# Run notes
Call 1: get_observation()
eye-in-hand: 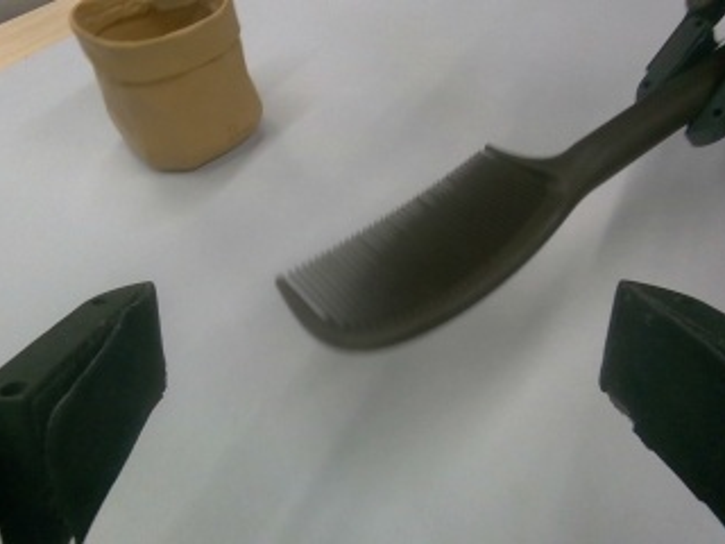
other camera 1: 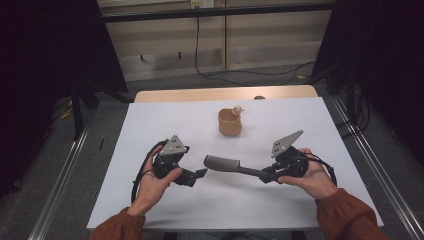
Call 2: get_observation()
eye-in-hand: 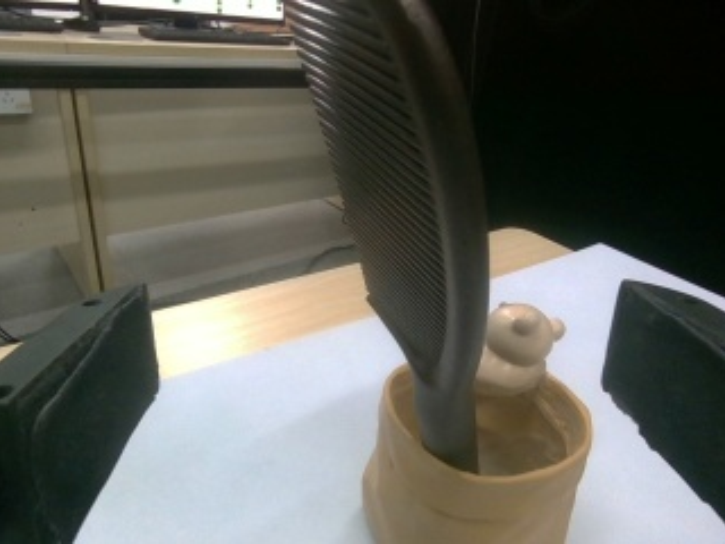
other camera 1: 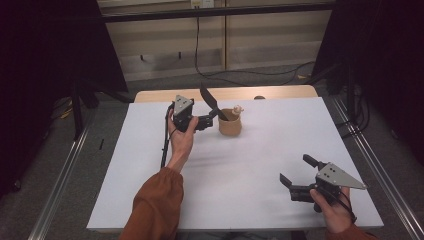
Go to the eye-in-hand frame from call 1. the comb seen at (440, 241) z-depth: 0.179 metres
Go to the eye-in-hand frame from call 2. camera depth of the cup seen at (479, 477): 0.153 metres
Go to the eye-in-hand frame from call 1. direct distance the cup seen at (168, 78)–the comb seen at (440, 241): 0.150 metres
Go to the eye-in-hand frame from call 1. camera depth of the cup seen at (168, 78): 0.223 metres
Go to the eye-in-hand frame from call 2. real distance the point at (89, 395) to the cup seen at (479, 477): 0.123 metres
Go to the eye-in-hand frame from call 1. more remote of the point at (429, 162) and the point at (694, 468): the point at (429, 162)
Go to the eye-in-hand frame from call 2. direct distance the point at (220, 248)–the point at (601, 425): 1.610 metres
